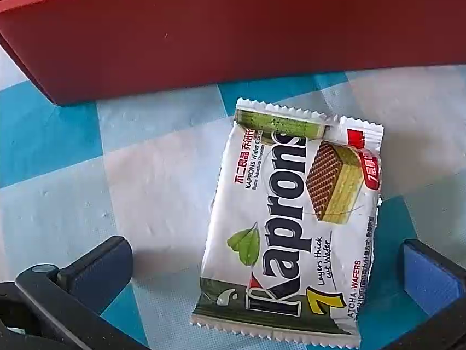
Measured across, the white-green Kapron packet at 290,234 comes to 5.6 cm.
